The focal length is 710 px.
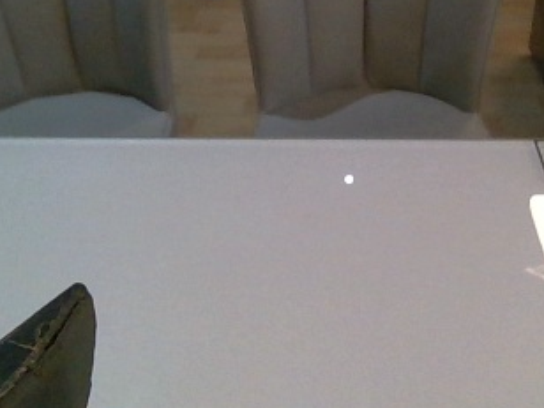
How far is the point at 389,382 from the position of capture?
21.19 inches

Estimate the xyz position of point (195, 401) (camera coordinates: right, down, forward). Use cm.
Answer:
(-5.5, 14.4, 53.0)

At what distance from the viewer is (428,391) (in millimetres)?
528

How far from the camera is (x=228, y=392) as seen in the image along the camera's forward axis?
536 mm

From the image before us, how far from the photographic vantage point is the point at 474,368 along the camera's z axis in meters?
0.54

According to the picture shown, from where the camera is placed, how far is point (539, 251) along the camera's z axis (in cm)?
64.9

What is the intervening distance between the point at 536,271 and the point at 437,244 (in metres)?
0.09

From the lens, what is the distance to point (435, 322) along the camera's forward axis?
586 mm

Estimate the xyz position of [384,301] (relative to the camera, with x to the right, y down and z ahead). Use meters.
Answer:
(0.098, 0.084, 0.613)

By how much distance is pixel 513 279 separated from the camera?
621 mm

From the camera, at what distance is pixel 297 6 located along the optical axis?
116.8 cm

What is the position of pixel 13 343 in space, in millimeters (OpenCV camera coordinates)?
(-31, 17, 87)

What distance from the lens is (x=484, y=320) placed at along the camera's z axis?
22.99 inches

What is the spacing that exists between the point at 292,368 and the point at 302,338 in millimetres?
34
